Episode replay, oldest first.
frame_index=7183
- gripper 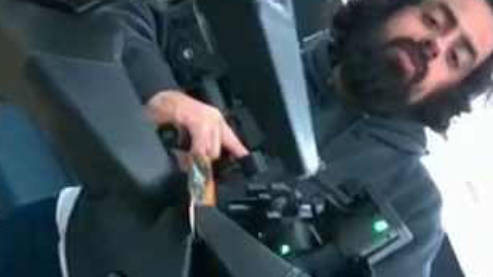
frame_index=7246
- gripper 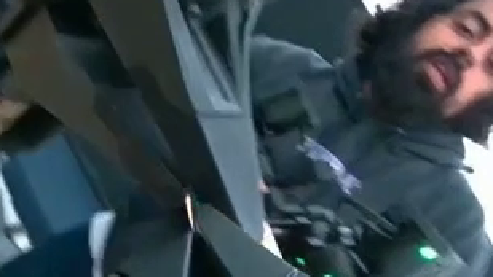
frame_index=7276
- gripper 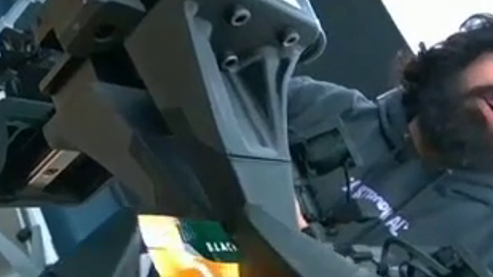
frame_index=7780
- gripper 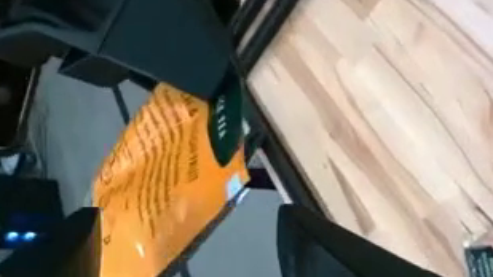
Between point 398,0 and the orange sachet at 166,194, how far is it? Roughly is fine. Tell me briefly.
Around 54 cm, point to point.
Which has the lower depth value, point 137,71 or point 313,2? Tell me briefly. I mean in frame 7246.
Point 137,71 is closer to the camera.
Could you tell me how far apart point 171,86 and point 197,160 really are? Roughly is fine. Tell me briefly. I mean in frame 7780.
I get 3 cm.
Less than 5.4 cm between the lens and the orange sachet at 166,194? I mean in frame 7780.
No
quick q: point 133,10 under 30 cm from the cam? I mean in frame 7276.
Yes
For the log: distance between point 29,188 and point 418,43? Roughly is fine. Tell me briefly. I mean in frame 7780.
Looks like 354 cm.
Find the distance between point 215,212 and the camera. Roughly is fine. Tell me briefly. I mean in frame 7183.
It's 10 cm away.
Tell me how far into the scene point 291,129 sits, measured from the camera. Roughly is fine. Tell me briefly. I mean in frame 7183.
The depth is 12 cm.
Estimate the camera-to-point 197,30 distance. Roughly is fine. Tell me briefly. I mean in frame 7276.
Close to 13 cm.
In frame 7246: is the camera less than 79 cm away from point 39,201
No
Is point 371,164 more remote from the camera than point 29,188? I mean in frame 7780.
No
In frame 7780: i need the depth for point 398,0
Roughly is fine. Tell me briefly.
Its depth is about 61 cm.
